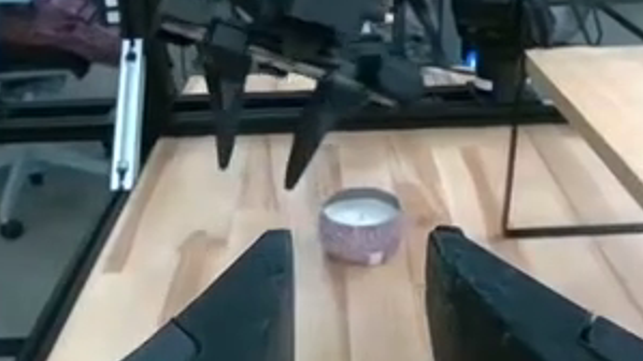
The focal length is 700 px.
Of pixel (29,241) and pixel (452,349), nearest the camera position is pixel (452,349).
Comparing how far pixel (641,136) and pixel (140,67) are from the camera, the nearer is pixel (641,136).
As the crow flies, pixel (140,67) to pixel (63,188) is 192.7 cm.
